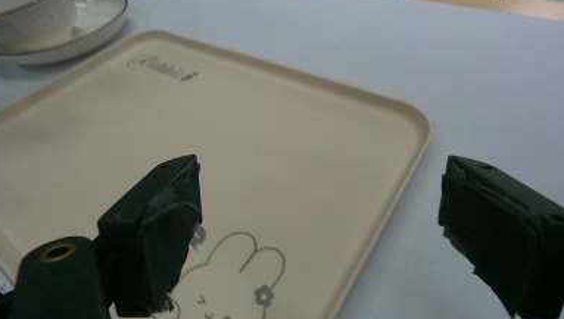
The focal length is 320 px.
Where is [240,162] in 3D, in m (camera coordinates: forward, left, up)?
(0.259, 0.033, -0.002)

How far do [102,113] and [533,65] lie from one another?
0.427 m

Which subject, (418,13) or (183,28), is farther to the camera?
(183,28)

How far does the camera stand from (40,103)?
1.146ft

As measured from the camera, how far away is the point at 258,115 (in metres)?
0.294

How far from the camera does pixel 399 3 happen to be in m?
0.409

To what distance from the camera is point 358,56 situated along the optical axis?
13.42 inches

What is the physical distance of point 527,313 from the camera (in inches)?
2.66

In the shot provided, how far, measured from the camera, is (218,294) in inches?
7.56

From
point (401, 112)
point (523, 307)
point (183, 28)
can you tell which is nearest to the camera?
point (523, 307)

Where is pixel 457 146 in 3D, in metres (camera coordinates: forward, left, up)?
(0.246, -0.137, 0.010)

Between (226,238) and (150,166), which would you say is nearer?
(226,238)

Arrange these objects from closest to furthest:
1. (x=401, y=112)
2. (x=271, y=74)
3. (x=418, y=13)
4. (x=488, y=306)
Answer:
(x=488, y=306) → (x=401, y=112) → (x=271, y=74) → (x=418, y=13)

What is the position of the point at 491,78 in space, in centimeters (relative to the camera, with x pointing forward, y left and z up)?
(29.3, -19.7, 7.6)

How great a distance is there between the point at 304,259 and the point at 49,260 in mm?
155

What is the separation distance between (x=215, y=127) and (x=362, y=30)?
21.7cm

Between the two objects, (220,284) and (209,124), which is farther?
(209,124)

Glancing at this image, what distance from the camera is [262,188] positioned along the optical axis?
240 millimetres

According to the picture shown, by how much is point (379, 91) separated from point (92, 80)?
31.7cm

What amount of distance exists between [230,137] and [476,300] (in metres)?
0.210

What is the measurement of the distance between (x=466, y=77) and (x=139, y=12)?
455 millimetres

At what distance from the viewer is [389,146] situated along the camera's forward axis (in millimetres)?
250

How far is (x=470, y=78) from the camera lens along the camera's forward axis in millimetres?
296
